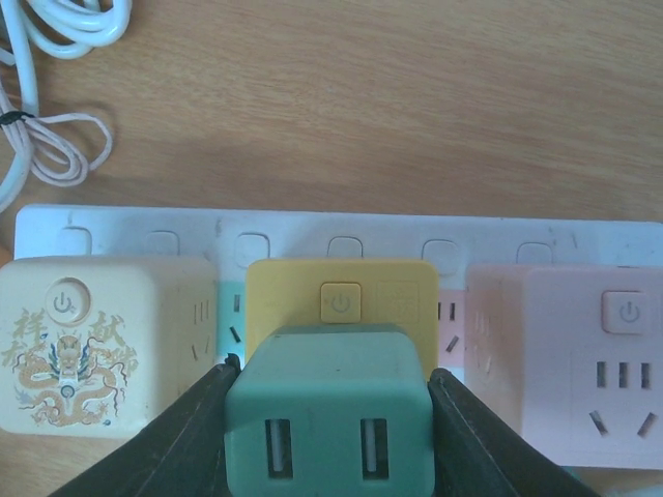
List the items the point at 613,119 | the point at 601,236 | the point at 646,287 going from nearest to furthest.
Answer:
the point at 646,287, the point at 601,236, the point at 613,119

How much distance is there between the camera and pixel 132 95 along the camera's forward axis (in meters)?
0.217

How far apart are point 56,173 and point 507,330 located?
0.215 meters

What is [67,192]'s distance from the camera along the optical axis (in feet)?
0.714

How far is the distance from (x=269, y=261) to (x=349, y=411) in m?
0.060

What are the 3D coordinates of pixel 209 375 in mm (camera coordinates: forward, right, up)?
(83, -24, -27)

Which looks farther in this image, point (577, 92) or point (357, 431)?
point (577, 92)

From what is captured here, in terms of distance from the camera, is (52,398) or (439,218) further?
(439,218)

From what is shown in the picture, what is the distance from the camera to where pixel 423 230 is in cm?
18.0

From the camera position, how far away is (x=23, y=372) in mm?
126

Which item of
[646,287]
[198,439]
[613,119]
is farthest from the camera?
[613,119]

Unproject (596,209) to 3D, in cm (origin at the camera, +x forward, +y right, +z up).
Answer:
(20.6, 13.6, 1.8)

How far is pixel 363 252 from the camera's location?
7.13 inches

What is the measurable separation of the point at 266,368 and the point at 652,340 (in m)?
0.112

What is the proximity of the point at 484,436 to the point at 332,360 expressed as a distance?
0.035 metres

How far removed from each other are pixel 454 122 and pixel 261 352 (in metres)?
0.164

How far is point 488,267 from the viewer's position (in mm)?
161

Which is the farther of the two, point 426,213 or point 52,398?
point 426,213

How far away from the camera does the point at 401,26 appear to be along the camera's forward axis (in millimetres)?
212

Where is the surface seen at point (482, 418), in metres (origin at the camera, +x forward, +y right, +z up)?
(0.068, 0.026, -0.029)

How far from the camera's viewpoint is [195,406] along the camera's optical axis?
0.071 m

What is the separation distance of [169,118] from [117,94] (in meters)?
0.032

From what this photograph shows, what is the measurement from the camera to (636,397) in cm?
11.8
